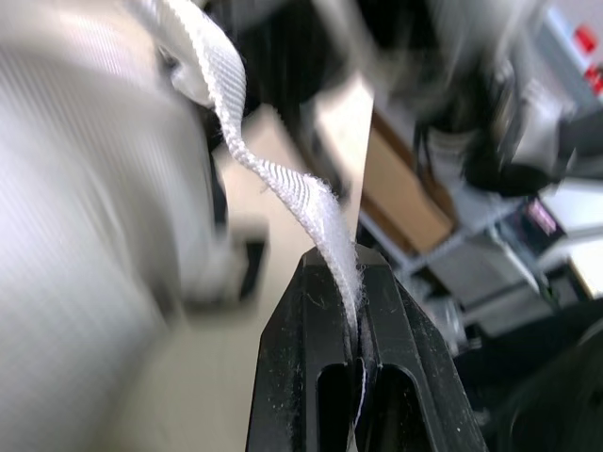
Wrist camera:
Query: Quick sanity check: the point at (508,130) more than 10 centimetres out from the camera?
Result: Yes
Query: Compute the depth of the point at (330,331) in camera coordinates. In cm, please.
Result: Roughly 6.2 centimetres
Query: What's the depth to the point at (292,295) (cm)?
Result: Roughly 7.3 centimetres
Query: From where this photo was taken, how far away is the point at (282,332) (cm)?
Result: Roughly 6.5 centimetres
